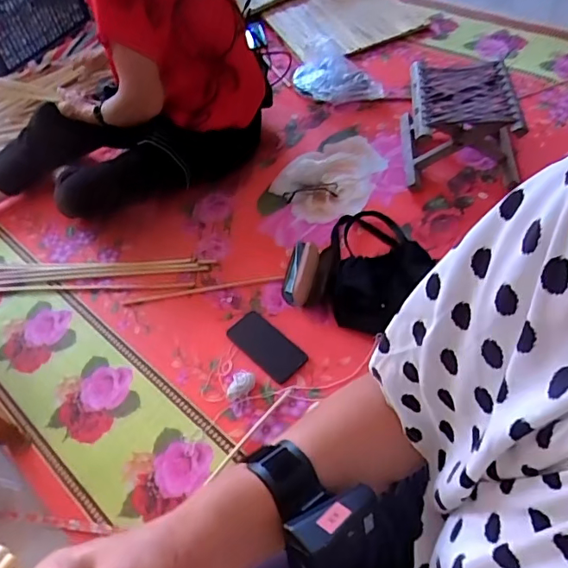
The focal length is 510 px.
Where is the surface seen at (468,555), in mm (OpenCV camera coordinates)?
(106, 156, 293)

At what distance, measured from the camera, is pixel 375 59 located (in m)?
1.483

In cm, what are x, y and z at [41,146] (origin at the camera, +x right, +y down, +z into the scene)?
(-60.5, -34.4, 127.4)

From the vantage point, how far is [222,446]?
0.881 meters

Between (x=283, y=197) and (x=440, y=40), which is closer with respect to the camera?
(x=283, y=197)

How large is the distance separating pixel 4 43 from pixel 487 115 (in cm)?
144.2

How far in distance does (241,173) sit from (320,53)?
450 mm

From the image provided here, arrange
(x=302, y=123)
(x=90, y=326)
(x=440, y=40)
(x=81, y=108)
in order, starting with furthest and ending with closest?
1. (x=440, y=40)
2. (x=302, y=123)
3. (x=81, y=108)
4. (x=90, y=326)

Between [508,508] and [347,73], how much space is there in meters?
1.340

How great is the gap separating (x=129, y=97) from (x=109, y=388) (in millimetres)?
590

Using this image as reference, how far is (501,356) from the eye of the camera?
279mm

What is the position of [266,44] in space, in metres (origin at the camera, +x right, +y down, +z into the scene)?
(-0.048, -0.655, 1.394)

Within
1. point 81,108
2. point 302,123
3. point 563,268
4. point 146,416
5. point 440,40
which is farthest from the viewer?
point 440,40

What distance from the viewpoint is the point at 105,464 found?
884 millimetres

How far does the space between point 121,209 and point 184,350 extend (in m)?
0.397

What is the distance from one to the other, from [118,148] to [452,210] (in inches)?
33.14

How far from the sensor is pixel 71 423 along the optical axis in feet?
3.069

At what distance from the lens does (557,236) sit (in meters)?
0.232

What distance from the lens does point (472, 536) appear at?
0.304 m

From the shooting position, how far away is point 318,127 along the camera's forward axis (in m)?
1.381

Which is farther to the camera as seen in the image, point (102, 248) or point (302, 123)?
point (302, 123)

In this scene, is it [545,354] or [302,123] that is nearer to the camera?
[545,354]

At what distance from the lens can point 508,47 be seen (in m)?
1.548
